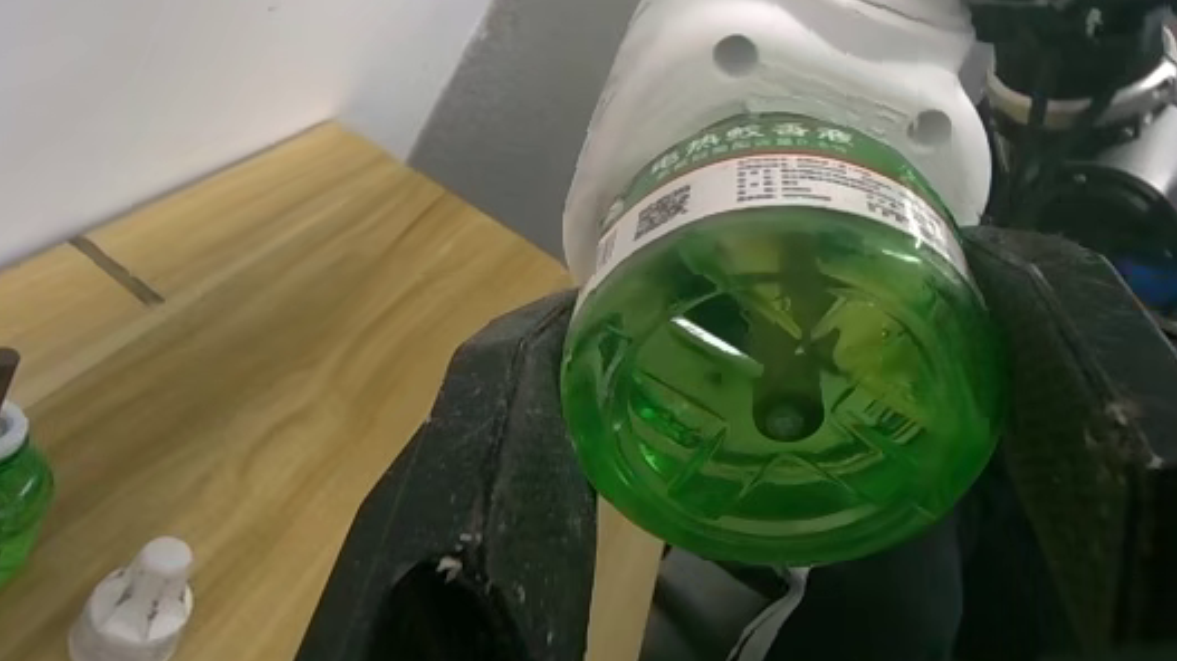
Question: Mirror the photo across its vertical centre line. From the small white cap near (126, 635), which way is the green liquid bottle near (785, 351) now, left or right? Format: JSON
Answer: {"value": "left"}

Question: Packing a shelf left to right in the order shown in the photo, does the small white cap near (126, 635) go in before or after the green liquid bottle near (785, 351)? Format: JSON
Answer: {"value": "before"}

Question: Rotate this image 180 degrees: would the small white cap near (126, 635) then appear higher than the green liquid bottle near (785, 351)? Format: JSON
Answer: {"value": "yes"}

